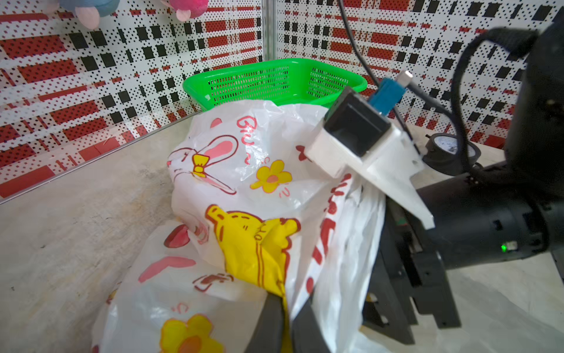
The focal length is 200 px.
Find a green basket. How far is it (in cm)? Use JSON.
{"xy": [285, 81], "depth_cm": 59.4}
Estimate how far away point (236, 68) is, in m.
0.499
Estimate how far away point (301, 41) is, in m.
0.654
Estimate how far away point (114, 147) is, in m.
0.439
